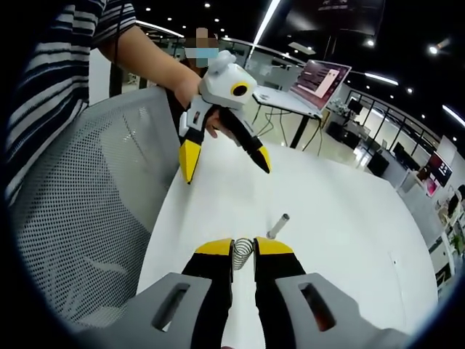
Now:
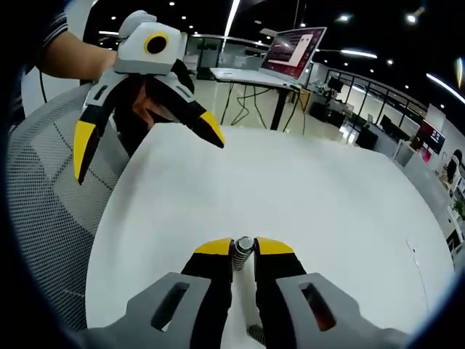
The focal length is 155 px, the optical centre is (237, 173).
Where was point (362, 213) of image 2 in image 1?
[354, 223]
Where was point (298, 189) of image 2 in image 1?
[308, 198]
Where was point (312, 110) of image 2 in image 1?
[329, 129]
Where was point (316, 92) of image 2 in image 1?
[335, 112]
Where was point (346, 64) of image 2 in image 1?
[368, 87]
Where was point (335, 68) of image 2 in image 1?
[357, 90]
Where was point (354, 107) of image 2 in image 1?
[370, 131]
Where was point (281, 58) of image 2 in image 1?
[309, 86]
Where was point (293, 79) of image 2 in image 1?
[317, 109]
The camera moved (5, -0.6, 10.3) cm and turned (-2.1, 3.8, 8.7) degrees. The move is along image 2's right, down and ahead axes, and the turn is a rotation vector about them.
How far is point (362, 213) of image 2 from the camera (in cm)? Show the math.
Same point in image 1: (354, 223)
Lens distortion: too large to triangulate
Estimated depth ≈ 23.0 cm
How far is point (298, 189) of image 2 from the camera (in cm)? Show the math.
Same point in image 1: (308, 198)
Lens distortion: too large to triangulate
Estimated depth ≈ 25.7 cm
